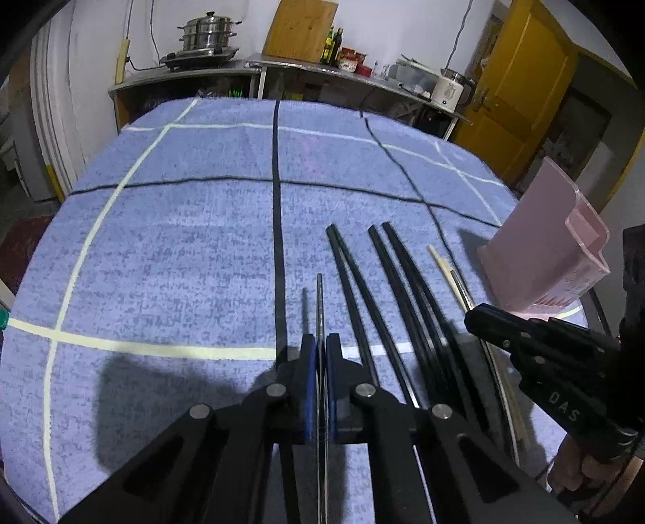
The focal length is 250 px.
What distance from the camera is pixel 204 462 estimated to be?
4.9 centimetres

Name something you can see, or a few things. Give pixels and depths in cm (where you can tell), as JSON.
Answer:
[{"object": "blue cloth", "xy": [181, 241], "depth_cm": 15.9}, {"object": "metal counter", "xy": [241, 68]}, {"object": "steamer pot", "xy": [207, 34]}, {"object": "yellow door", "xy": [520, 81]}, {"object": "thin metal chopstick", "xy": [320, 298], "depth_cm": 14.4}]

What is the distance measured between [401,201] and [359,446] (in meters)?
0.23

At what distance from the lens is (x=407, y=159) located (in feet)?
1.09

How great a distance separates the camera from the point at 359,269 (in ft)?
0.60

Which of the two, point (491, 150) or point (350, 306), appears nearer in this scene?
point (350, 306)

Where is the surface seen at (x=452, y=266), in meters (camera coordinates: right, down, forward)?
(0.125, -0.010, 0.209)

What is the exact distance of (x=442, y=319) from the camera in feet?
0.56

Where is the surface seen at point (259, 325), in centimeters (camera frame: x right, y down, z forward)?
(-3.5, 2.8, 14.0)

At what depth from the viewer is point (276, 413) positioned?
72 mm

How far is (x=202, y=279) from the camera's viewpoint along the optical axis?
0.15m

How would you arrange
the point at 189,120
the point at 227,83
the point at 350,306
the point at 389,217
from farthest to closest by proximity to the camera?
1. the point at 227,83
2. the point at 189,120
3. the point at 389,217
4. the point at 350,306

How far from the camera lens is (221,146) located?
24.4 centimetres

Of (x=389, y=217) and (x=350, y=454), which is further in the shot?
(x=389, y=217)

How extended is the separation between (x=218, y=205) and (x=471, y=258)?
25.0 centimetres

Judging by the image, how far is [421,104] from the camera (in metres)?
1.14

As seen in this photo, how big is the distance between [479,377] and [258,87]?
1.17m

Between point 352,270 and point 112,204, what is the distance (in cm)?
22.2
